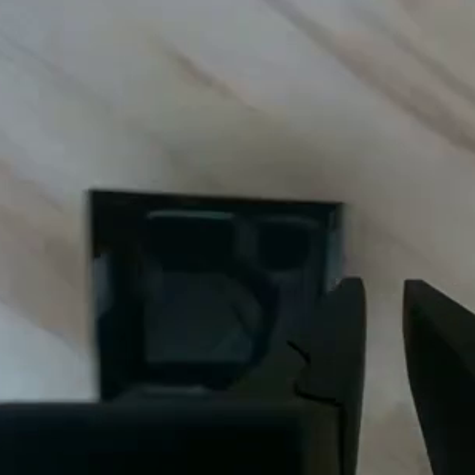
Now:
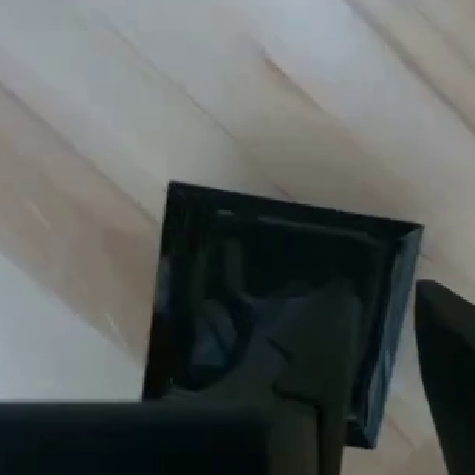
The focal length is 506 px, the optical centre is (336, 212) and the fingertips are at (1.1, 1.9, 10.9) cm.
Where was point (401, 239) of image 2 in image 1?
[331, 215]
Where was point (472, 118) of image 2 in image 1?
[395, 88]
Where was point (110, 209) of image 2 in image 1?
[44, 221]
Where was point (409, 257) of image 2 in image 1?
[341, 231]
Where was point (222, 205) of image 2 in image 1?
[150, 206]
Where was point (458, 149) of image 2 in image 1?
[382, 120]
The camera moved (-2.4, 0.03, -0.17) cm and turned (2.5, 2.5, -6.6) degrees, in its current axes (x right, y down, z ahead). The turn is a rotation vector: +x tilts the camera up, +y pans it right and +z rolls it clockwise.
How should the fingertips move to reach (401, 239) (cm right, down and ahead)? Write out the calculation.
Same point in image 1: (331, 215)
Lens distortion: small
Without the rotation = (331, 215) rotated by (-2.5, -2.5, 6.6) degrees = (307, 235)
Shift in x = 307 − 401 = -94 px
Pixels from centre = 307 − 336 = -29 px
Depth = (focal length × move right − pixels from centre × move ahead) ÷ shift = (506 × (-2.4) − (-29) × (-0.17)) ÷ (-94) = (-1214.4 − 4.93) ÷ (-94) = -1219.33 ÷ (-94) = 13.0 cm
Right of the camera = (x − centre x) × depth ÷ focal length = (401 − 336) × 13.0 ÷ 506 = 1.7 cm
Down from the camera = (y − centre y) × depth ÷ focal length = (239 − 212) × 13.0 ÷ 506 = 0.7 cm
Offset = (right, down, depth) − fingertips = (1.7, 0.7, 13.0) − (1.1, 1.9, 10.9) = (0.6, -1.2, 2.1) cm
Between the fingers? no
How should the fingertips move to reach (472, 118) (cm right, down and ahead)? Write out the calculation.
Same point in image 1: (395, 88)
Lens distortion: small
Without the rotation = (395, 88) rotated by (-2.5, -2.5, 6.6) degrees = (385, 118)
Shift in x = 385 − 472 = -87 px
Pixels from centre = 385 − 336 = 49 px
Depth = (focal length × move right − pixels from centre × move ahead) ÷ shift = (506 × (-2.4) − 49 × (-0.17)) ÷ (-87) = (-1214.4 − (-8.33)) ÷ (-87) = -1206.07 ÷ (-87) = 13.9 cm
Right of the camera = (x − centre x) × depth ÷ focal length = (472 − 336) × 13.9 ÷ 506 = 3.7 cm
Down from the camera = (y − centre y) × depth ÷ focal length = (118 − 212) × 13.9 ÷ 506 = -2.6 cm
Offset = (right, down, depth) − fingertips = (3.7, -2.6, 13.9) − (1.1, 1.9, 10.9) = (2.6, -4.5, 3.0) cm
Between the fingers? no
